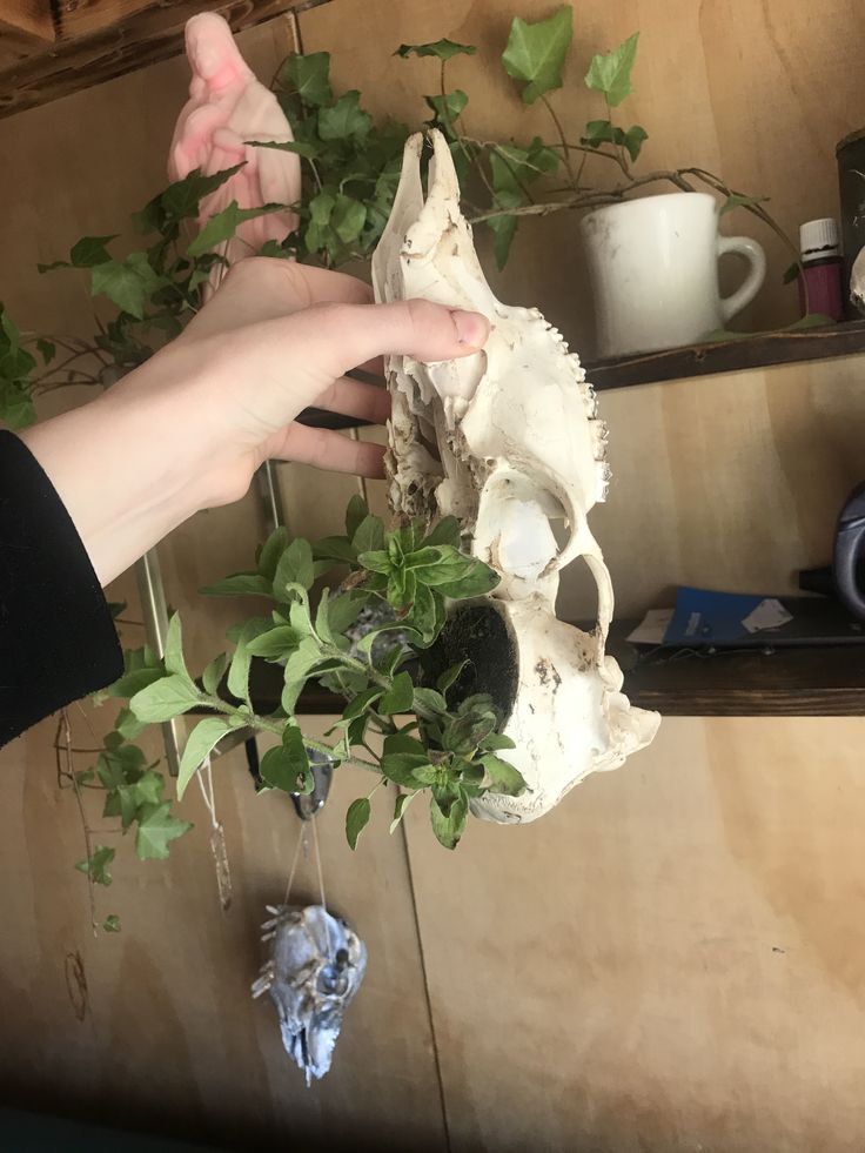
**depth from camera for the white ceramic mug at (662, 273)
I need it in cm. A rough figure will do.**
The camera is 81 cm from the white ceramic mug at (662, 273).

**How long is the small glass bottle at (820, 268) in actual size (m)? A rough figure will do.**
It comes to about 0.06 m.

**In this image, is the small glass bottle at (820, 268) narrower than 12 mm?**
No.

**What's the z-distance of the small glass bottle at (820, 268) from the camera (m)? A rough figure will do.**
Estimated at 0.79 m.

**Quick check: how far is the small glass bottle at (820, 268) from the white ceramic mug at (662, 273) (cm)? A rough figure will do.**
That's roughly 10 cm.

